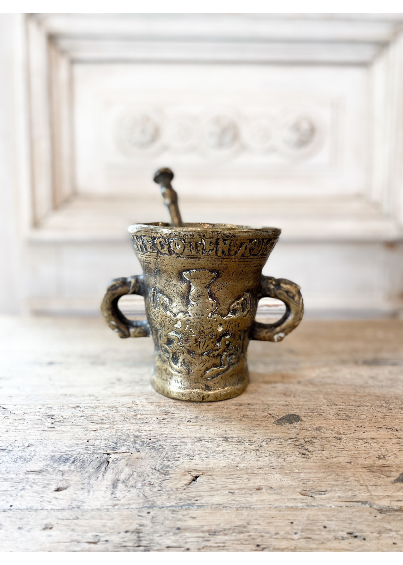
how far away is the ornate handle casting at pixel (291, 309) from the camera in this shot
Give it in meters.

0.462 m

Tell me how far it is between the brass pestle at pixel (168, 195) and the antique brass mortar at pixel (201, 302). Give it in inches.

5.8 in

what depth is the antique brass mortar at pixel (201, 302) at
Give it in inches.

17.0 in

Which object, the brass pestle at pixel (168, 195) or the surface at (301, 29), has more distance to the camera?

the surface at (301, 29)

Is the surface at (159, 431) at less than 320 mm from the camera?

no

